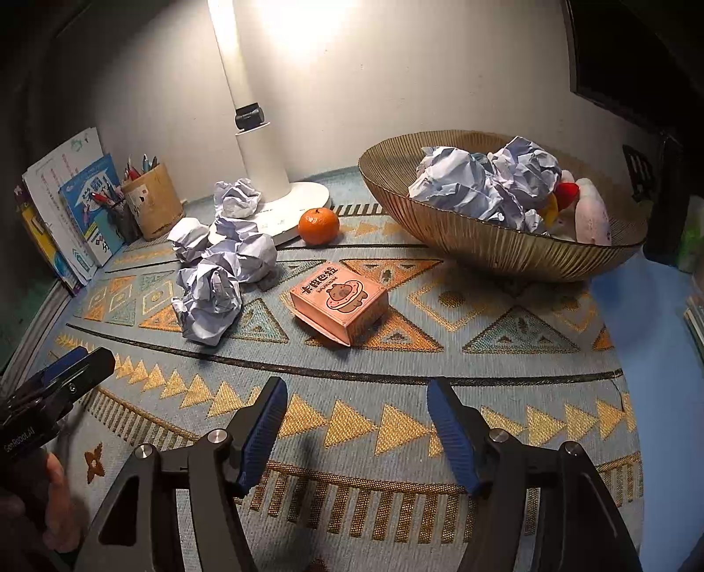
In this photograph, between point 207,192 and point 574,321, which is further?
point 207,192

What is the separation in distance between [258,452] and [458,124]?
14.92 inches

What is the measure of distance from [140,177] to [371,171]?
383mm

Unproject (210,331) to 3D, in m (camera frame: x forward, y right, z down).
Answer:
(0.178, -0.106, 0.015)

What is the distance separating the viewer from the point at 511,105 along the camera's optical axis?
224 millimetres

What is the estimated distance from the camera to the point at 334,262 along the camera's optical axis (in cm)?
23.1

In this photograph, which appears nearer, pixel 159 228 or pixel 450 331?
pixel 450 331

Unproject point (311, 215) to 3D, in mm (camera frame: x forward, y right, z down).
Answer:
(234, -40, -88)

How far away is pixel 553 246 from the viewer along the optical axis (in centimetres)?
10.3

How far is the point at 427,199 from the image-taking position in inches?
5.66

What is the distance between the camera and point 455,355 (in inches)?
5.99

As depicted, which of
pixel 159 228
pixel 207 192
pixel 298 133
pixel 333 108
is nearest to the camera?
pixel 333 108

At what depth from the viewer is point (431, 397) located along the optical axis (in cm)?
11.2

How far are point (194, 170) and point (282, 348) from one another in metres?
0.408

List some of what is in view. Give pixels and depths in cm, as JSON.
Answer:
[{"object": "box", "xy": [341, 303], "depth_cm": 16.7}, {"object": "paper balls", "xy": [211, 295], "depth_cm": 17.4}]

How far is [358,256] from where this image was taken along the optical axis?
0.231m

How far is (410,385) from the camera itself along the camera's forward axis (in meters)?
0.144

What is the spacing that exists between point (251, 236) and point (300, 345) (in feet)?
0.315
